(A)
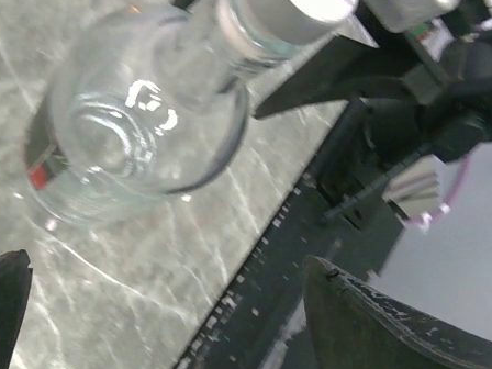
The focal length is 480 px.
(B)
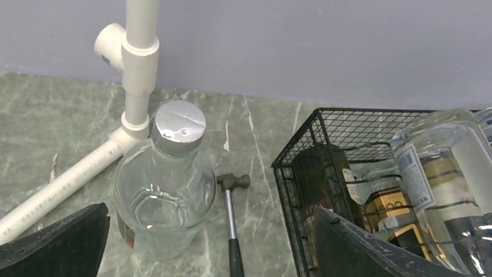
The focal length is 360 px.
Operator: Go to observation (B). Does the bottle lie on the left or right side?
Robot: left
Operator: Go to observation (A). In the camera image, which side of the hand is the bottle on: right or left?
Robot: left
